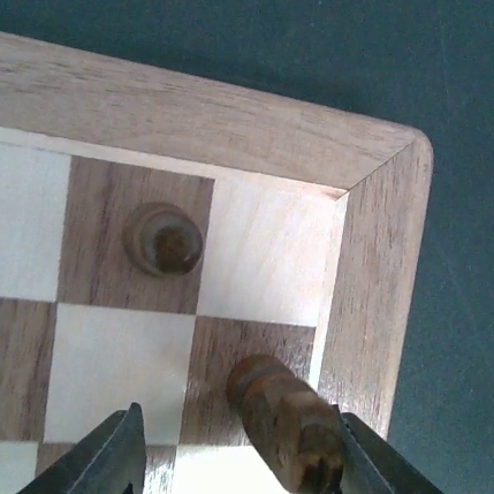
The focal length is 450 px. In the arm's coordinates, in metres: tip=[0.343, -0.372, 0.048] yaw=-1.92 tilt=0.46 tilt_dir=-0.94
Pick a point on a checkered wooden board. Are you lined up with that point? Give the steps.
Checkered wooden board: pixel (375, 288)
Where the gripper would land: (236, 435)
Error right in the image ≈ 0.038 m
Error up in the image ≈ 0.030 m
Image right, in the arm's axes = (cos(yaw), sin(yaw)) = (cos(-1.92), sin(-1.92)) = (-0.342, -0.940)
Image up, in the arm's axes = (-sin(yaw), cos(yaw)) = (0.940, -0.342)
Move = error right × image right + error up × image up = 0.038 × (-0.342, -0.940) + 0.030 × (0.940, -0.342) = (0.015, -0.046) m
Target = tip + move = (0.343, -0.372) + (0.015, -0.046) = (0.358, -0.418) m
Distance to move = √(0.015² + (-0.046)²) = 0.048 m
Lined up (within 0.02 m)? 0.048 ≥ 0.02, so no
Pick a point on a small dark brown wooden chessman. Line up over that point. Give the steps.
Small dark brown wooden chessman: pixel (286, 424)
Where the gripper would land: (236, 435)
Error right in the image ≈ 0.003 m
Error up in the image ≈ 0.011 m
Image right, in the arm's axes = (cos(yaw), sin(yaw)) = (cos(-1.92), sin(-1.92)) = (-0.342, -0.940)
Image up, in the arm's axes = (-sin(yaw), cos(yaw)) = (0.940, -0.342)
Move = error right × image right + error up × image up = 0.003 × (-0.342, -0.940) + 0.011 × (0.940, -0.342) = (0.009, -0.007) m
Target = tip + move = (0.343, -0.372) + (0.009, -0.007) = (0.352, -0.379) m
Distance to move = √(0.009² + (-0.007)²) = 0.011 m
Lined up already (within 0.02 m)? 0.011 < 0.02, so yes
